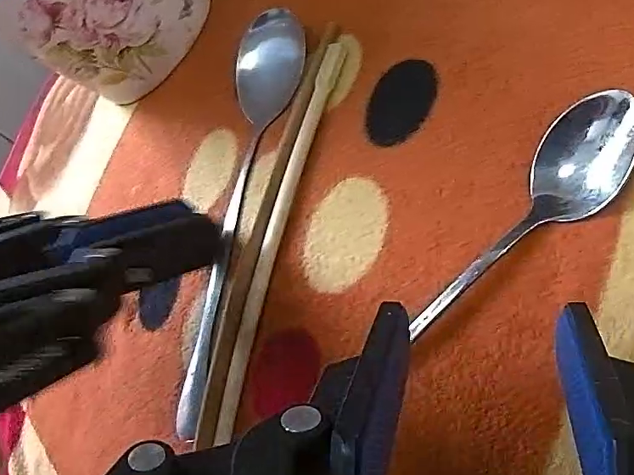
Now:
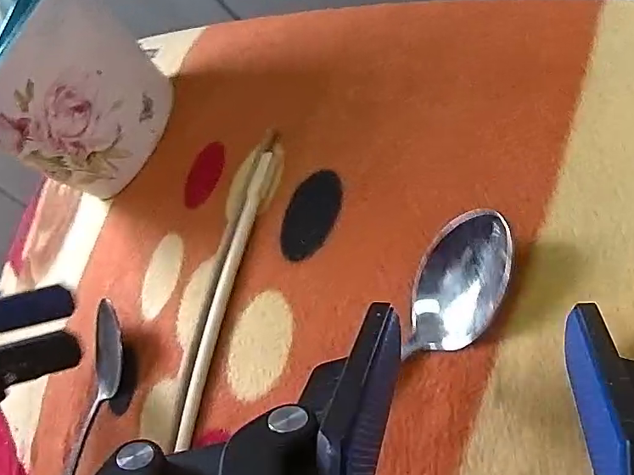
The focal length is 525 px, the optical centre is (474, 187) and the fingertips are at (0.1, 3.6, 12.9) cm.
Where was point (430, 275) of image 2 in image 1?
[550, 152]
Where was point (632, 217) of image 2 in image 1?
out of view
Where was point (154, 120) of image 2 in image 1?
[192, 19]
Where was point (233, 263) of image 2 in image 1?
[301, 155]
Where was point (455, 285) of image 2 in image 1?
[584, 156]
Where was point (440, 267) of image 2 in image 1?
[561, 143]
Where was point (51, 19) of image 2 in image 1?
out of view
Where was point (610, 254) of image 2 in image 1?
out of view
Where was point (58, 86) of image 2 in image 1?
out of view
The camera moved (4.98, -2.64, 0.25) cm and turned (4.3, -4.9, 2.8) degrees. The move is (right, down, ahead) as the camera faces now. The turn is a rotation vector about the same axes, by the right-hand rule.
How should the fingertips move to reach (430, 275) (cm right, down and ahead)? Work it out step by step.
In image 1: (550, 152)
Lens distortion: small
Corrected for the turn = (550, 152) rotated by (-4.3, 4.9, -2.8) degrees = (595, 186)
Shift in x = 595 - 430 = 165 px
Pixels from centre = 595 - 474 = 121 px
Depth = (focal length * move right - pixels from centre * move ahead) / shift = (525 * 4.98 - 121 * 0.25) / 165 = (2614.5 - 30.25) / 165 = 2584.25 / 165 = 15.7 cm
Right of the camera = (x - centre x) * depth / focal length = (430 - 474) * 15.7 / 525 = -1.3 cm
Down from the camera = (y - centre y) * depth / focal length = (275 - 187) * 15.7 / 525 = 2.6 cm
From the fingertips = (right, down, depth) - fingertips = (-1.3, 2.6, 15.7) - (0.1, 3.6, 12.9) = (-1.4, -1.0, 2.8) cm
If I closed now, would that point be between the fingertips? no
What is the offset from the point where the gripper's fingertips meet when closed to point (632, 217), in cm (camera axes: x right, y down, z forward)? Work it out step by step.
In image 1: out of view, so can't triangulate
Depth by eye ≈ 14.5 cm
Right of the camera ≈ 4.5 cm
Down from the camera ≈ 0.9 cm
From the fingertips = (right, down, depth) - fingertips = (4.5, 0.9, 14.5) - (0.1, 3.6, 12.9) = (4.4, -2.7, 1.6) cm
If I closed now, would that point be between the fingertips? no
